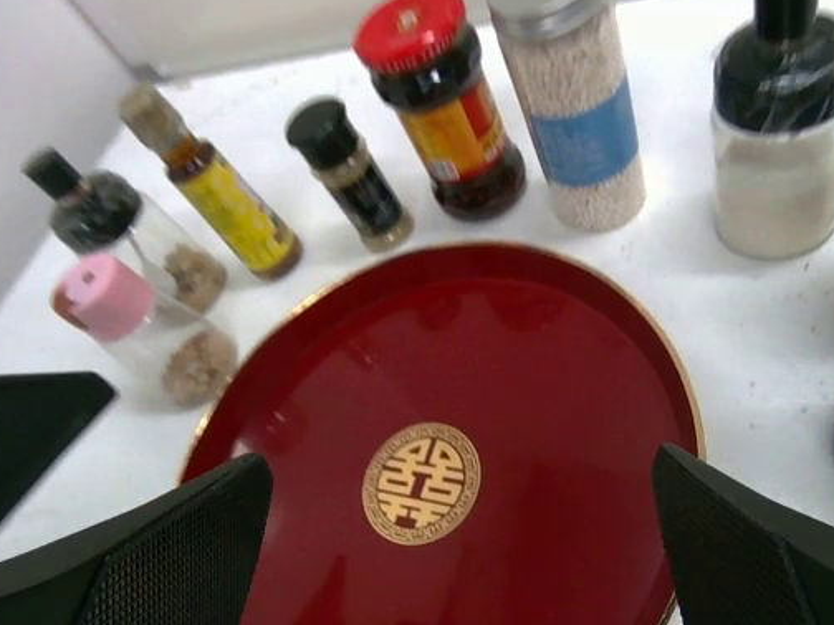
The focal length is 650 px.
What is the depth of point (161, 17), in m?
0.716
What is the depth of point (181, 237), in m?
0.482
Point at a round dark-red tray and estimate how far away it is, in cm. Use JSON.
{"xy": [457, 414], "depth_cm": 37.3}
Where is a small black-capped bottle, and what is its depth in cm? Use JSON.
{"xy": [321, 133], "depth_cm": 38.4}
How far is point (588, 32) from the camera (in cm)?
30.2
